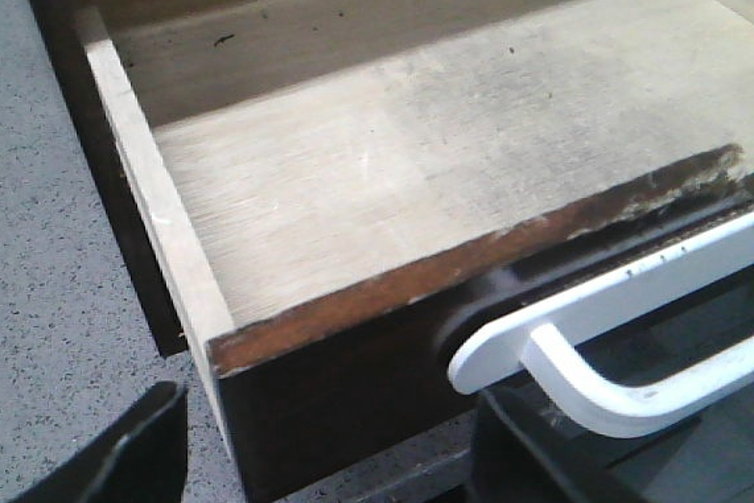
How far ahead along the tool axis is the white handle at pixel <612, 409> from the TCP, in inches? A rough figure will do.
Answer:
1 in
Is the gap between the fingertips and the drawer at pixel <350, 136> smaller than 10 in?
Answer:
yes
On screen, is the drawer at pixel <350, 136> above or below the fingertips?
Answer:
above
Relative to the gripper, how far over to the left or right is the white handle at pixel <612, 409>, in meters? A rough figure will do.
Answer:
right by 0.06 m
